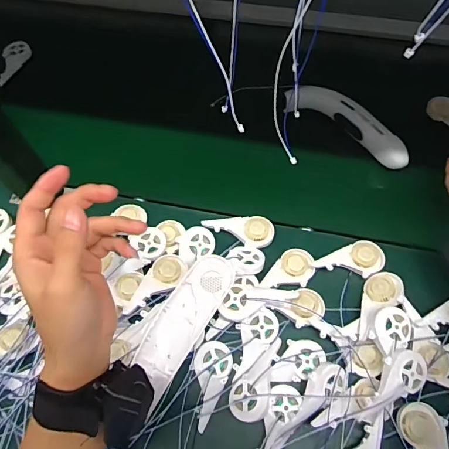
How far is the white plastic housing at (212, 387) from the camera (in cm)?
43.5
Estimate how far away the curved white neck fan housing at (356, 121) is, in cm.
57.8
